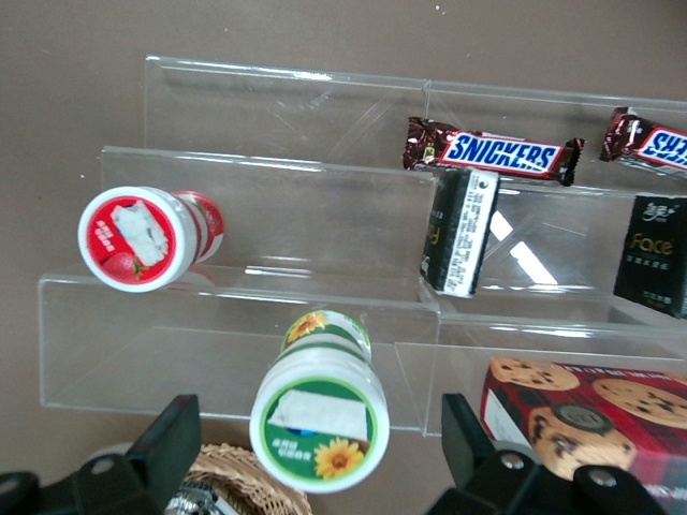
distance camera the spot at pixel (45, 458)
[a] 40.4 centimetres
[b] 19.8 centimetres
a

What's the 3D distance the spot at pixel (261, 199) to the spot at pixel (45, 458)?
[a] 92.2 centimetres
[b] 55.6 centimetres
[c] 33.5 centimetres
c

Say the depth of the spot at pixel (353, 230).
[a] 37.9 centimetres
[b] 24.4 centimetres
a

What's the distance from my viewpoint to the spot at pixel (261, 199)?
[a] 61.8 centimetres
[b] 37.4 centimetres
b

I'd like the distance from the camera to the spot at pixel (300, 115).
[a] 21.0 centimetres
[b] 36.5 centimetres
b

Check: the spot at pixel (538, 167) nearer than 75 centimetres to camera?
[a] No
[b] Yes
b

